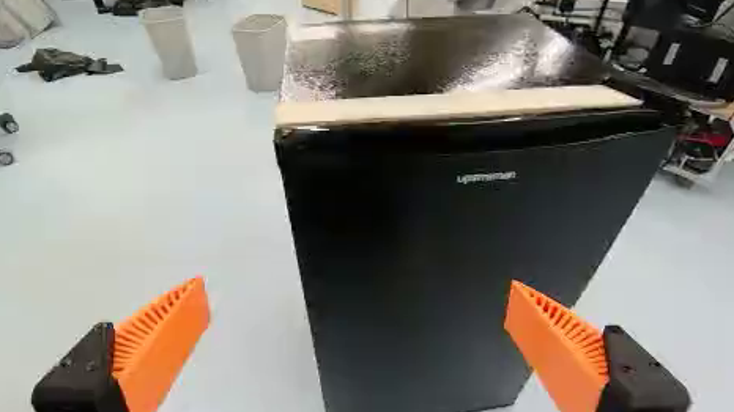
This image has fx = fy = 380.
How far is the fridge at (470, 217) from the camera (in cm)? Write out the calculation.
Actual size ≈ 47.5 cm
Opposite edges: (290, 227), (634, 209)
Size in pixels = √((634 - 290)² + (227 - 209)²) = 344 px
Distance from the camera = focal length · actual size / size in pixels = 380 · 47.5 / 344 = 52.5 cm
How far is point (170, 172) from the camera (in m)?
1.762
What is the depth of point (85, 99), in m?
2.330
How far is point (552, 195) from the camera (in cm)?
48.4
